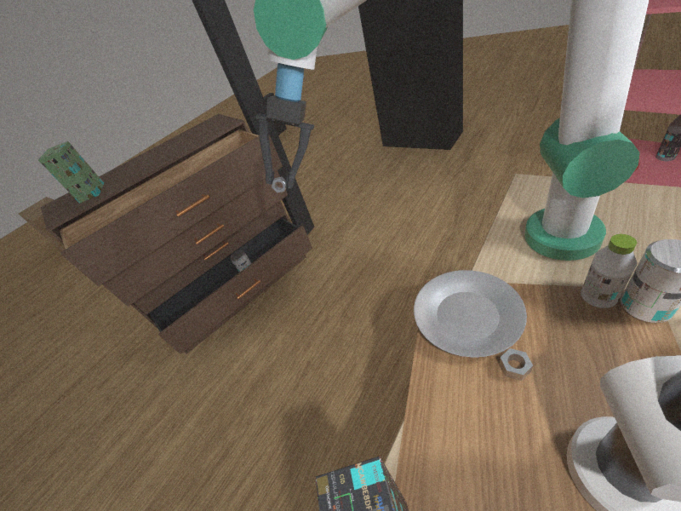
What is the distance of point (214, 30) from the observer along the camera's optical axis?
1.259 metres

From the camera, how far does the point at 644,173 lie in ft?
4.144

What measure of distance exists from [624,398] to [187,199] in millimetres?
1158

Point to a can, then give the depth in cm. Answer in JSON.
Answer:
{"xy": [655, 284], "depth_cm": 46.4}

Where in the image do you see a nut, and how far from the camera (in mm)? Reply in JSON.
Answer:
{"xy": [518, 358], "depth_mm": 514}

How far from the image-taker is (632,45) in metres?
0.409

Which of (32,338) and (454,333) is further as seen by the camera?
(32,338)

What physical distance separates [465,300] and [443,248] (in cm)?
107.2

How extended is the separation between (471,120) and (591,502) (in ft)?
8.498

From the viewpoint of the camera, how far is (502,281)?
1.992 ft

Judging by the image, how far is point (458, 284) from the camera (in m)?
0.641

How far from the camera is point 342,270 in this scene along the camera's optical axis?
171.5 centimetres

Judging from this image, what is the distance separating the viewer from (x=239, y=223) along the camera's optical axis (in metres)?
1.340

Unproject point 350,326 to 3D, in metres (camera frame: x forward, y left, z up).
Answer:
(1.456, -0.043, -0.314)

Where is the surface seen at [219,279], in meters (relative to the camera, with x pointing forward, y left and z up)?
(1.642, 0.604, -0.121)

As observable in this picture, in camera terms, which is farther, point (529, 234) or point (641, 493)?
point (529, 234)

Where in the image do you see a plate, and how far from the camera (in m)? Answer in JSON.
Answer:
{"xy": [470, 313], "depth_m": 0.597}

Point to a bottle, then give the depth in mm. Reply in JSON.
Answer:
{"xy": [609, 272], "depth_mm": 495}

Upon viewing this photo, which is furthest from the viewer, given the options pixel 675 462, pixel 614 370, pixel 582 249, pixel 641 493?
pixel 582 249

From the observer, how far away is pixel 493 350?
0.524 metres

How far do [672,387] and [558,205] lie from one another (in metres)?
0.396
